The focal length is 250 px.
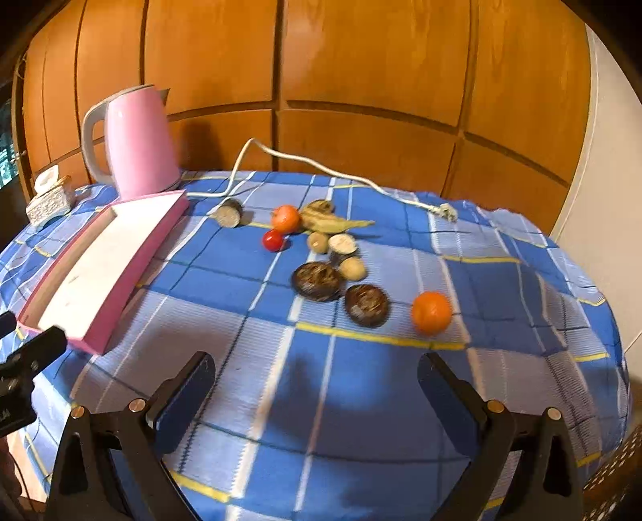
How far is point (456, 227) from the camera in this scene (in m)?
0.336

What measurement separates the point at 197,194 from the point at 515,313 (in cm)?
54.2

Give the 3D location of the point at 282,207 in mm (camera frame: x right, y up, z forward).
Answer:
(-43, 95, 312)

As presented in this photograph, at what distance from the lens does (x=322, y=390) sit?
0.171 metres

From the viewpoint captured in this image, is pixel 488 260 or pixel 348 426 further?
pixel 488 260

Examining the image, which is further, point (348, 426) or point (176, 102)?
point (176, 102)

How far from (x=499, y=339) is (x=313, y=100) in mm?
514

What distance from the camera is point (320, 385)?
0.573ft

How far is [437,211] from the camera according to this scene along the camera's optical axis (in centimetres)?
39.3

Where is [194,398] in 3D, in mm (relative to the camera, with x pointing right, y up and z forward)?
(-46, -45, 79)

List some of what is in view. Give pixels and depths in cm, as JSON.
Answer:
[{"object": "plug", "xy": [447, 211], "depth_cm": 37.9}, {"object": "small red tomato", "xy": [274, 241], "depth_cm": 28.8}, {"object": "small cylinder", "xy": [229, 215], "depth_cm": 31.7}, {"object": "banana", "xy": [331, 223], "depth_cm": 28.5}]

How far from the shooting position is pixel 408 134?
0.417 metres

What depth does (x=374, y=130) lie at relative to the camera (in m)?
0.427

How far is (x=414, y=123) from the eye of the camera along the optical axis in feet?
1.308

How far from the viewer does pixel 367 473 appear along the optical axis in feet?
0.399

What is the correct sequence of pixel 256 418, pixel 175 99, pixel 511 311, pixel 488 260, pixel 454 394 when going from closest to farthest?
pixel 454 394
pixel 256 418
pixel 511 311
pixel 488 260
pixel 175 99

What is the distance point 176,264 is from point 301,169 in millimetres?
357

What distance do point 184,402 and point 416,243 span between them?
340 millimetres
